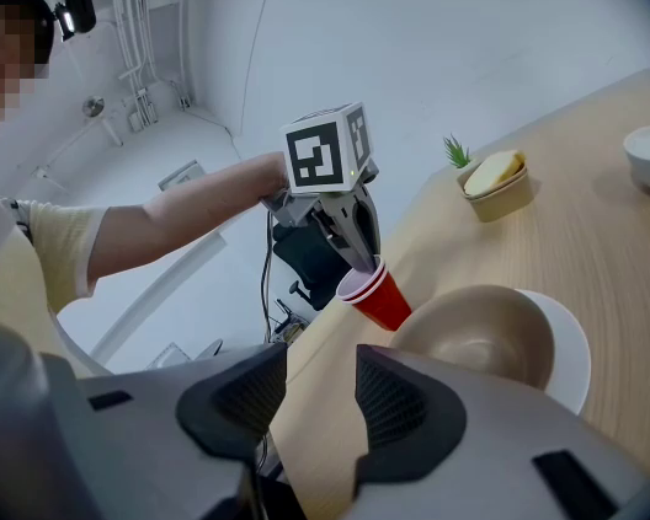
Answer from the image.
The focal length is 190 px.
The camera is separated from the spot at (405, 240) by 16.7 in.
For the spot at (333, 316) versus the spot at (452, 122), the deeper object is the spot at (452, 122).
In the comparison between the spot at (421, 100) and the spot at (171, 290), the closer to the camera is the spot at (421, 100).
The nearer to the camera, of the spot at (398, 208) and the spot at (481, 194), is the spot at (481, 194).
